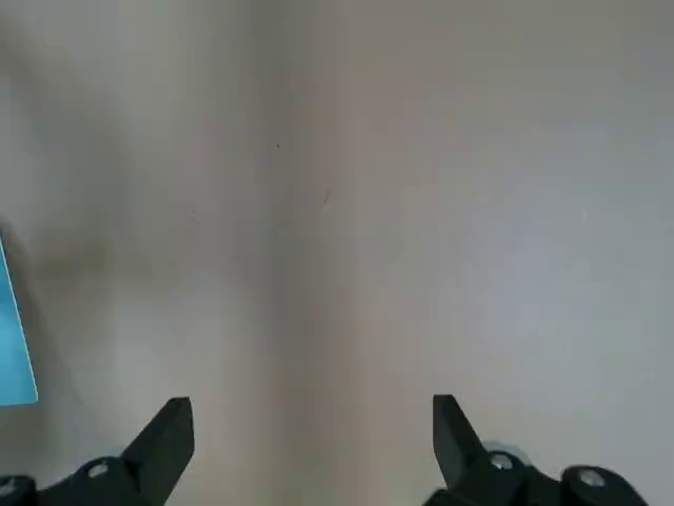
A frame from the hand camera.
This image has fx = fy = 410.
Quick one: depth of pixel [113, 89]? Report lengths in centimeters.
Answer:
55.5 cm.
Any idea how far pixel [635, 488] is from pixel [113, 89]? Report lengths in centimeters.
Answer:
97.0 cm.
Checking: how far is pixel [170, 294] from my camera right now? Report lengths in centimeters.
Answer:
60.7 cm.
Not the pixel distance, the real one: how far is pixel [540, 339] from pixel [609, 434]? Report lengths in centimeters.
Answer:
19.2 cm.
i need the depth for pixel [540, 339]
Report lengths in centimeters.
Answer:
60.4 cm.
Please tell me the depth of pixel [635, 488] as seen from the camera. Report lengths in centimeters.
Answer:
62.7 cm.
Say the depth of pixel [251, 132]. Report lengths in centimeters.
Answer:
56.2 cm.
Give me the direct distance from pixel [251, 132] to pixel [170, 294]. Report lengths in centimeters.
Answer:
26.7 cm.
